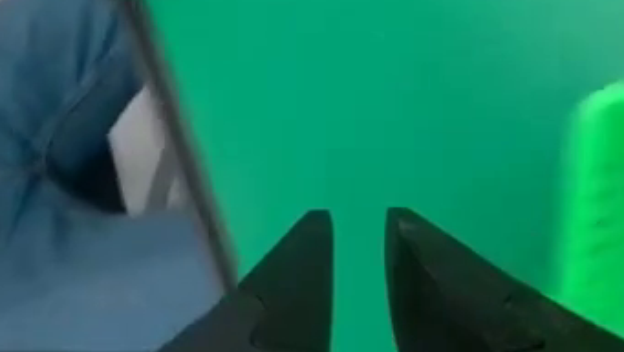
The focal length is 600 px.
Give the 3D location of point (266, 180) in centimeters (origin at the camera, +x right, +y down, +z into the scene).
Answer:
(-2.0, 0.2, 25.4)

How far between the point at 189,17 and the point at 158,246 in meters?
0.234

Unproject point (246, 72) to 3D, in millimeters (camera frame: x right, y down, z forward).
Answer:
(-29, -46, 259)

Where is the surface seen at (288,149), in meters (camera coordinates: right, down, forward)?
(-0.010, -0.011, 0.249)

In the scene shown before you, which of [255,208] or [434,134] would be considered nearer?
[434,134]

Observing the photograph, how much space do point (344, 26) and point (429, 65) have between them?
0.039 metres

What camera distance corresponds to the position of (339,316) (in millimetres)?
239

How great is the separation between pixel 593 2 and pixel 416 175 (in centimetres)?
8.3

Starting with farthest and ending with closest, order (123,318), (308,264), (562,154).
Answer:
(123,318)
(562,154)
(308,264)

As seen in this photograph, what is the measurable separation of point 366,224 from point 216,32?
0.365ft

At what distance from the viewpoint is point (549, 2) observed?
0.655 feet

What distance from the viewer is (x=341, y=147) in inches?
9.35

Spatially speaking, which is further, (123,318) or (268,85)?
(123,318)

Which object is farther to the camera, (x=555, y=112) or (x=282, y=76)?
(x=282, y=76)

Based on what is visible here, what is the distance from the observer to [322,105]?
0.792 ft

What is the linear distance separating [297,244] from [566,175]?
13.9 cm

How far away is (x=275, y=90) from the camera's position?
0.252 m

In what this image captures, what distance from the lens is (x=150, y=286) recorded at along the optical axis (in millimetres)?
449

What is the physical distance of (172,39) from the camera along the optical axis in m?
0.279

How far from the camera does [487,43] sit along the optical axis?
210mm

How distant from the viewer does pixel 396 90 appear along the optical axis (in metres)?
0.226

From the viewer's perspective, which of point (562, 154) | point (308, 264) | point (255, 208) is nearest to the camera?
point (308, 264)

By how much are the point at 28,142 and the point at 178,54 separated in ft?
1.007
